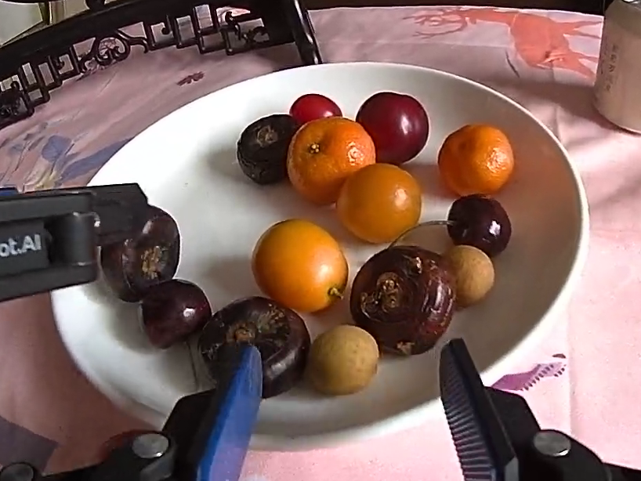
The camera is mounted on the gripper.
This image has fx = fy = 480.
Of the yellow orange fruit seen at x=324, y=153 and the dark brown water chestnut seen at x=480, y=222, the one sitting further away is the yellow orange fruit.
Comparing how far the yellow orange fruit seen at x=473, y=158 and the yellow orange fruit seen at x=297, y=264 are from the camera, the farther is the yellow orange fruit seen at x=473, y=158.
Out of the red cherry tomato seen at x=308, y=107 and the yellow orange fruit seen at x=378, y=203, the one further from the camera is the red cherry tomato.
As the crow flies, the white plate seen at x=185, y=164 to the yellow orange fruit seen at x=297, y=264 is 14.5 centimeters.
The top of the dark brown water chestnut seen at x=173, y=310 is 3.1 centimeters above the table.
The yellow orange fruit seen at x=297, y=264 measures 3.9 centimeters across.
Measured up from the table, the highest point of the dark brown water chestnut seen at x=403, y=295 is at 3.7 centimeters.
